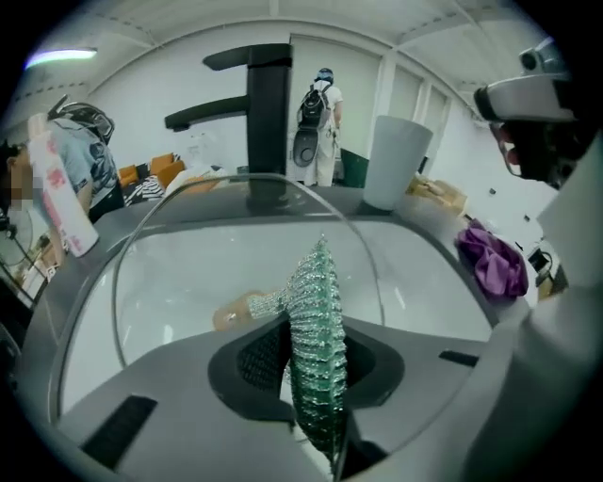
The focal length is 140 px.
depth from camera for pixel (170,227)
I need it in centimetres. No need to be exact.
approximately 14 cm

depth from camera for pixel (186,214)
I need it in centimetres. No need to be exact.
approximately 16 cm

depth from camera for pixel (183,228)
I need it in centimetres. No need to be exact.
approximately 15 cm

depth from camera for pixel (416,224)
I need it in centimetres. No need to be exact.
approximately 19 cm

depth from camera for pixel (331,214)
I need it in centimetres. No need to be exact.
approximately 18 cm

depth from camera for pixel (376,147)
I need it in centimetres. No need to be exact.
approximately 15 cm

